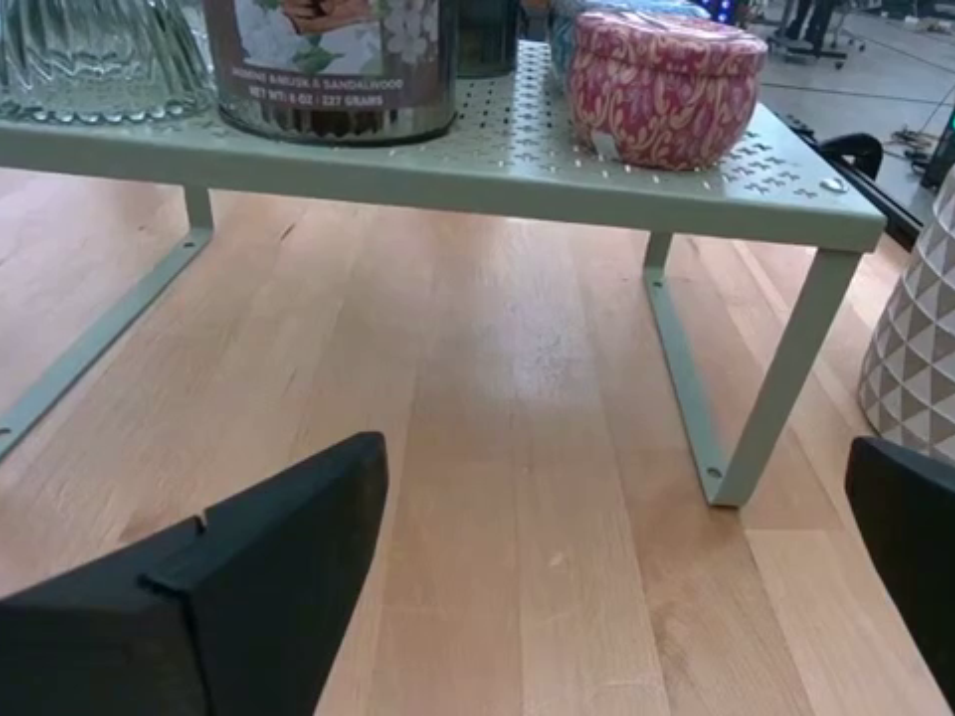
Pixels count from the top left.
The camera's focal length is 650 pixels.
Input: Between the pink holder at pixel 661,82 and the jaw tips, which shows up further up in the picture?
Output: The pink holder at pixel 661,82
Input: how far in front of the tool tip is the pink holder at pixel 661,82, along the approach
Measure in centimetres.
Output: 10.7cm
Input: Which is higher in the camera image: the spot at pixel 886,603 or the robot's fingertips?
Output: The robot's fingertips
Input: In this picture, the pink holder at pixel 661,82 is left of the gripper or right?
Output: Right
